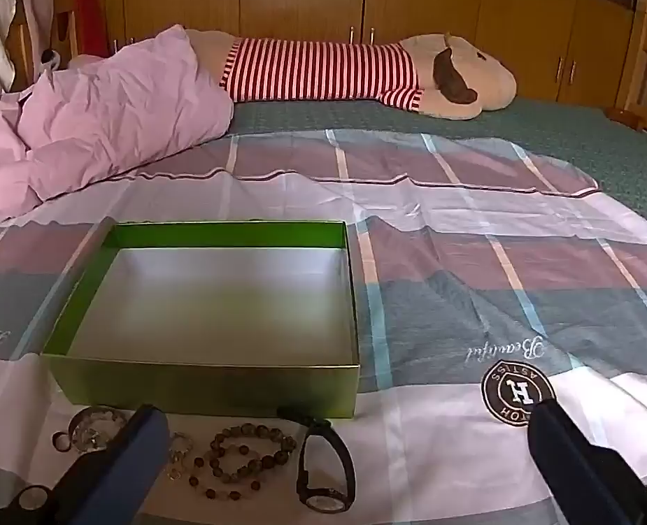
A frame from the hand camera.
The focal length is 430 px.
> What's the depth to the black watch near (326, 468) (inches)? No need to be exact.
That's 12 in.
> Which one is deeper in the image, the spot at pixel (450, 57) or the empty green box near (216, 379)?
Probably the spot at pixel (450, 57).
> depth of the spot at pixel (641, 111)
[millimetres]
The spot at pixel (641, 111) sits about 1256 mm away.
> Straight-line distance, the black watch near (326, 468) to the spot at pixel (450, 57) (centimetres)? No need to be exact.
The distance is about 107 cm.
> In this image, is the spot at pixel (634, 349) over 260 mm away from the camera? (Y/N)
Y
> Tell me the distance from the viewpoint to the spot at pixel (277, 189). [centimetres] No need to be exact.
Maybe 68 cm.
